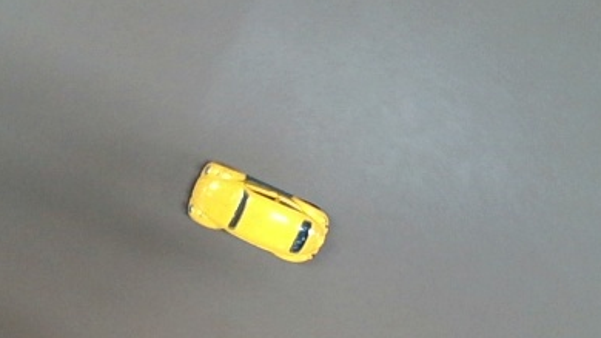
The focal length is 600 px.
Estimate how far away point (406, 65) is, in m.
0.43
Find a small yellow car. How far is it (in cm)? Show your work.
Pixel: (235, 202)
Opposite edges: (195, 187), (324, 242)
Span in pixels = sqrt((324 - 195)^2 + (242 - 187)^2) = 140 px
Actual span: about 10.3 cm
Depth = focal length * actual span / span in pixels = 600 * 10.3 / 140 = 44.1 cm
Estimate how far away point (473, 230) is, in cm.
45.6
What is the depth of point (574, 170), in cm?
44.4
